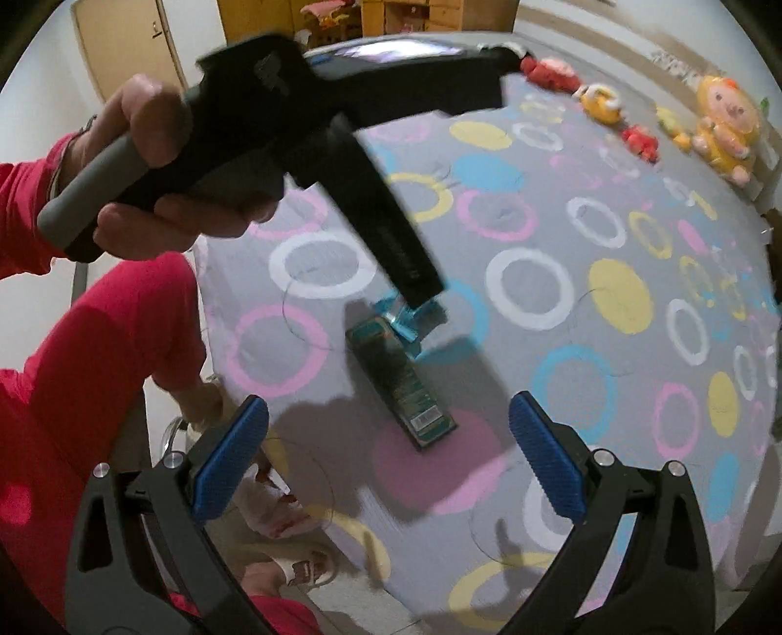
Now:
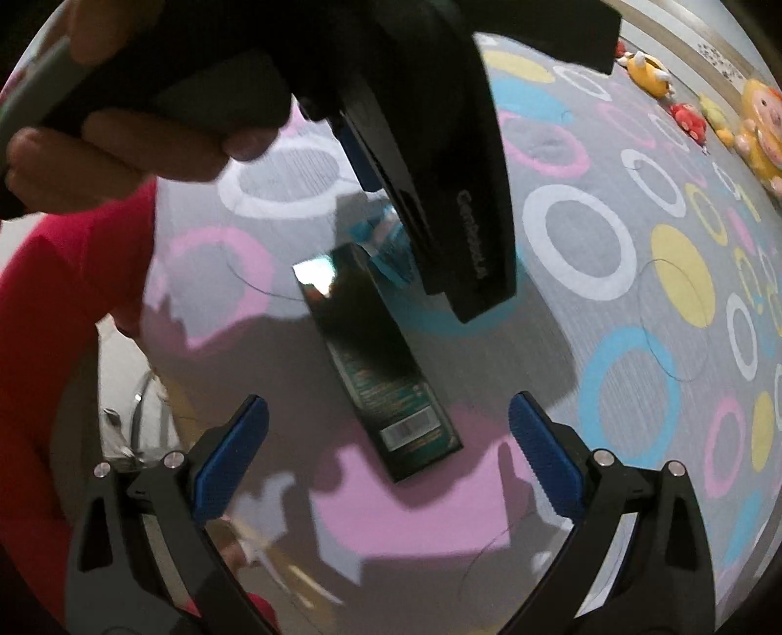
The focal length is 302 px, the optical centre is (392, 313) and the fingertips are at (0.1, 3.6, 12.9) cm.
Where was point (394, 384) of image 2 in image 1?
[413, 394]
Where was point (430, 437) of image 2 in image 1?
[438, 422]
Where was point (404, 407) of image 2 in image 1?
[420, 406]
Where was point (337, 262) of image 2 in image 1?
[372, 328]
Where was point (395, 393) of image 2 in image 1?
[415, 399]
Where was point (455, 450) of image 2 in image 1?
[454, 429]
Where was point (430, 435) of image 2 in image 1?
[438, 421]
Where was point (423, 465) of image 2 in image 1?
[435, 439]
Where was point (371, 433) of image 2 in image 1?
[404, 422]
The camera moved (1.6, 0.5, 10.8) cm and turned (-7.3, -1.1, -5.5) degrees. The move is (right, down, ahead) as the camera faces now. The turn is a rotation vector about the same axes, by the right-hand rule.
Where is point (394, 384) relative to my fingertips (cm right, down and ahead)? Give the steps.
Same point in image 1: (413, 394)
Lens distortion: too large to triangulate
Depth by eye ~ 13.2 cm
Right of the camera = (x - centre x) * depth / focal length = (394 - 392) * 13.2 / 302 = 0.1 cm
Down from the camera = (y - centre y) * depth / focal length = (384 - 313) * 13.2 / 302 = 3.1 cm
From the fingertips = (right, down, depth) - fingertips = (0.1, 3.1, 13.2) - (0.1, 3.6, 12.9) = (0.0, -0.5, 0.3) cm
Between the fingers? yes
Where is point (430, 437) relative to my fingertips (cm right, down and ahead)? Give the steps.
Same point in image 1: (438, 422)
Lens distortion: too large to triangulate
Depth by eye ~ 12.3 cm
Right of the camera ~ 1.7 cm
Down from the camera ~ 5.4 cm
From the fingertips = (right, down, depth) - fingertips = (1.7, 5.4, 12.3) - (0.1, 3.6, 12.9) = (1.6, 1.8, -0.6) cm
Between the fingers? maybe
